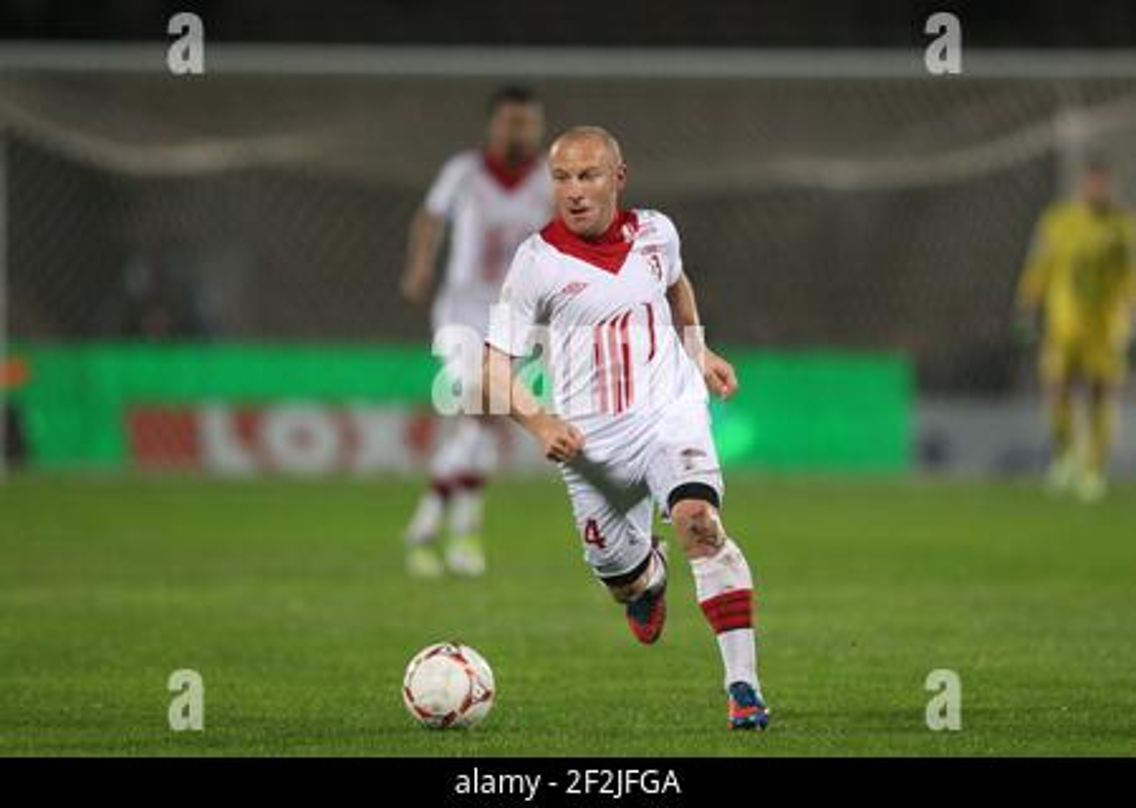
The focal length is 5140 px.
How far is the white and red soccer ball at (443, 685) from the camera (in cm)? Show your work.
Opposite edges: (401, 687), (496, 687)
Physical size ≈ 30.2 cm
Size in the image = 496 − 401 = 95 px
Depth = focal length × physical size ÷ size in the image = 5140 × 30.2 ÷ 95 = 1634.0 cm
